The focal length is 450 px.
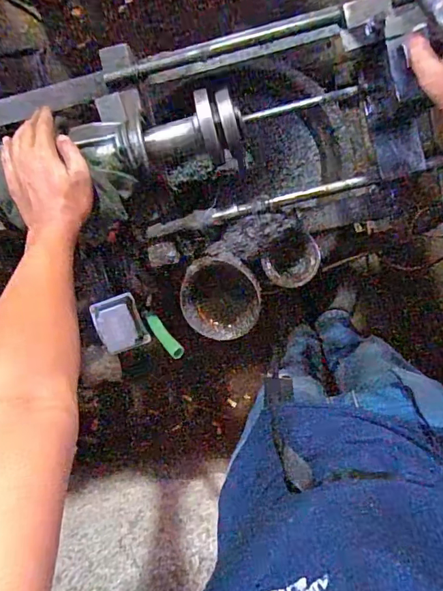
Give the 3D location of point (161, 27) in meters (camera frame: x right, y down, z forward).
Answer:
(-0.172, -0.769, 1.288)

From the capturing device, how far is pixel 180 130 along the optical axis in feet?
1.803

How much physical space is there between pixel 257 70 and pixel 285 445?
521 mm

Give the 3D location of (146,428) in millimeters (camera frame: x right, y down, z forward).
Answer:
(-228, 403, 1354)

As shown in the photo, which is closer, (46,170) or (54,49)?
(46,170)

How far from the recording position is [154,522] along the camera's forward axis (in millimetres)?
1065

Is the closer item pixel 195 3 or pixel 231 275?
pixel 231 275

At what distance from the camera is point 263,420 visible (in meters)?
0.544

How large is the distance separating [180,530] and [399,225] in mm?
835

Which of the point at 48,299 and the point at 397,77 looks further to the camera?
the point at 397,77

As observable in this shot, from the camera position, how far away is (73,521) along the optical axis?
1.135 metres

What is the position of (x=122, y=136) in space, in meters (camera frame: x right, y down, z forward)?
(-0.118, -0.189, 0.532)

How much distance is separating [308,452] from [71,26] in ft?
4.206

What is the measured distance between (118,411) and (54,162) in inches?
39.69

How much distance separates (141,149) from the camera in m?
0.529

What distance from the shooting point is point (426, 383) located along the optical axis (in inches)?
24.89

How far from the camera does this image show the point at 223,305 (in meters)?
0.665

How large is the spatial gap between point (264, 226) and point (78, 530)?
92.7cm

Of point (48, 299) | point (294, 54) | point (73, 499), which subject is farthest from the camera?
point (73, 499)

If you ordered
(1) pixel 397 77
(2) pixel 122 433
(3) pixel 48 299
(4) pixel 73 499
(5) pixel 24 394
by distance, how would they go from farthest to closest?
(2) pixel 122 433
(4) pixel 73 499
(1) pixel 397 77
(3) pixel 48 299
(5) pixel 24 394

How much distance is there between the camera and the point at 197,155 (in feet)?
1.866

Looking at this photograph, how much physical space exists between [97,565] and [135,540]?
0.313 ft

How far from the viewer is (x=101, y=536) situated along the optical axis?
1.057m
